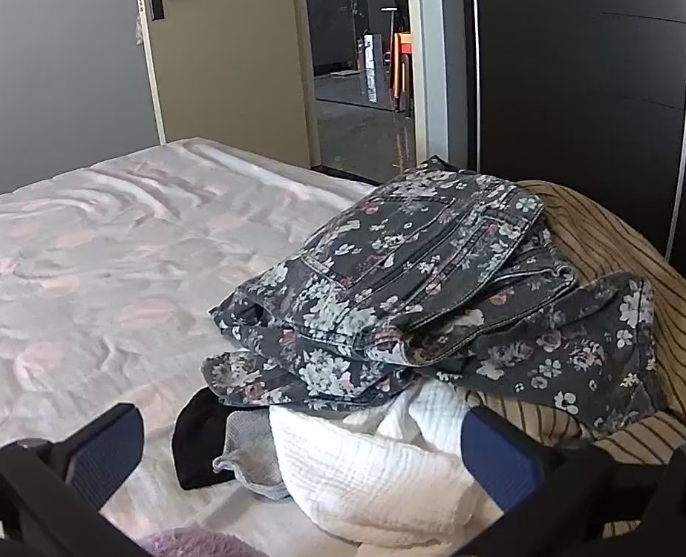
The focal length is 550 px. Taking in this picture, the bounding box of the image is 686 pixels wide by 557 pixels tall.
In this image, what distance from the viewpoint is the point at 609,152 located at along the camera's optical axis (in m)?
1.610

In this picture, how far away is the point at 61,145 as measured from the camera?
1.740m

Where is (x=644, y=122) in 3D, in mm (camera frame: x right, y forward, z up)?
(925, 1482, 475)

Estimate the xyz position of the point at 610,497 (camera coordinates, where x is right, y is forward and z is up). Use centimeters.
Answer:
(4.7, 8.3, -3.8)

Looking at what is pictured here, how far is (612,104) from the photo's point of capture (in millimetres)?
1540

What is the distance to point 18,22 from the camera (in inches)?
59.57

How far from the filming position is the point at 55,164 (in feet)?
5.703

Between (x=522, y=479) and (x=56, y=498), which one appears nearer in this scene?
(x=56, y=498)

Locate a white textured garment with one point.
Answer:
[374, 470]

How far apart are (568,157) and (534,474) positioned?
1.841m

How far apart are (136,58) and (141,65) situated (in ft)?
0.109

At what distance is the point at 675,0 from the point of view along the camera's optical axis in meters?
1.236

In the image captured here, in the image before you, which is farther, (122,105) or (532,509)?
(122,105)

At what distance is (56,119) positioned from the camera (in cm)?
170.3

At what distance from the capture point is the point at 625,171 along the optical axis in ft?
5.210

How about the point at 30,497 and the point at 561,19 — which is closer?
the point at 30,497

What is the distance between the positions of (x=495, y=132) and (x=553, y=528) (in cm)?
198.9

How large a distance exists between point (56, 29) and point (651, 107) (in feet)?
6.411
